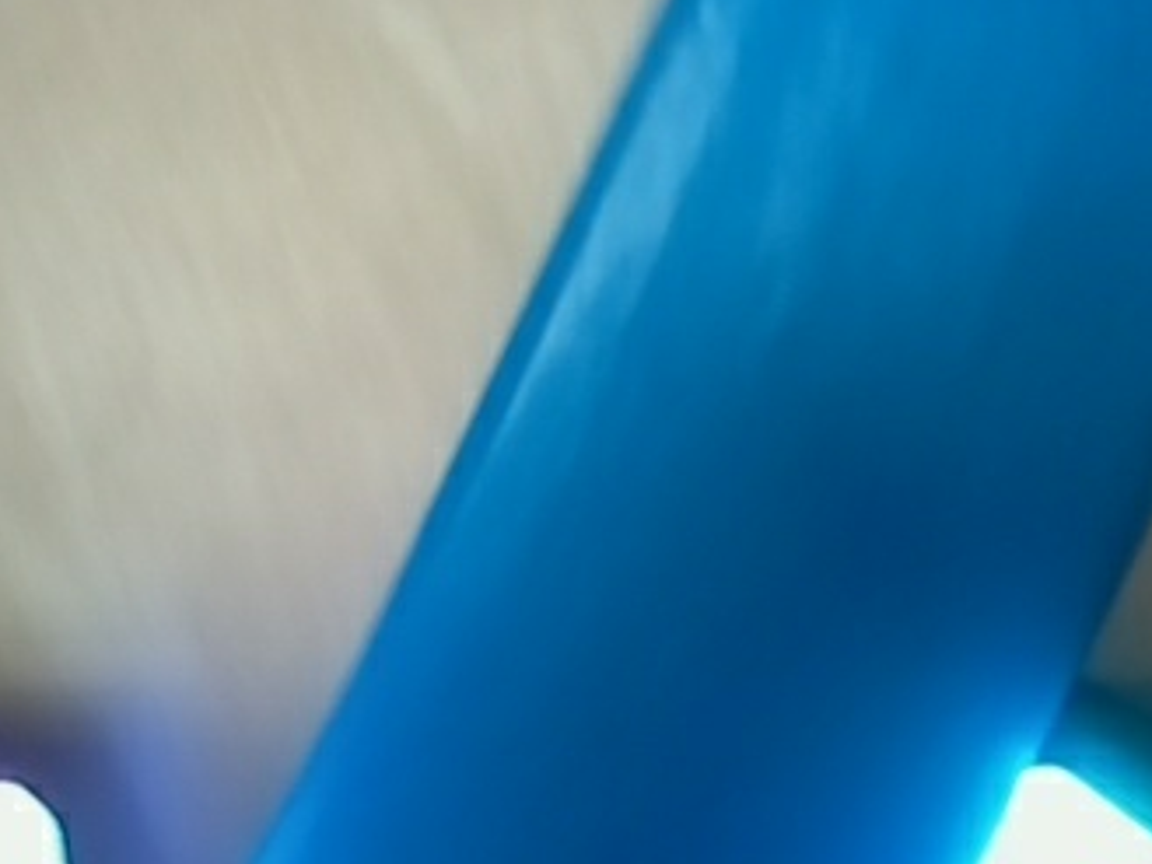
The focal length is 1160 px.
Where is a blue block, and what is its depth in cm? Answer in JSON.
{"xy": [800, 466], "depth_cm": 5.2}
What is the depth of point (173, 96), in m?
0.07
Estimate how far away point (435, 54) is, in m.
0.07
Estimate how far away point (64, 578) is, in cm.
6.8
